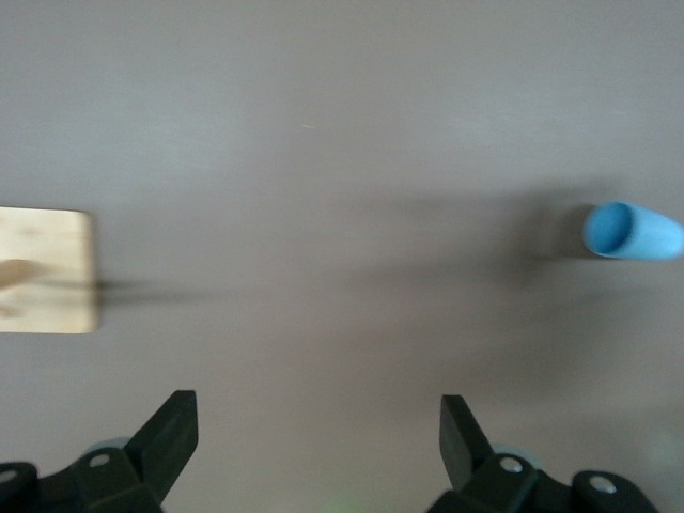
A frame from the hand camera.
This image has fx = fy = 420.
- What's the distance from my viewpoint to the spot at column 59, row 36?
- 47.2 cm
- Is the gap between the camera and the spot at column 241, row 263 smaller than 120 cm?
- Yes
- Straight-line distance, the spot at column 241, row 263 to the spot at column 453, row 356?
- 33.5 cm
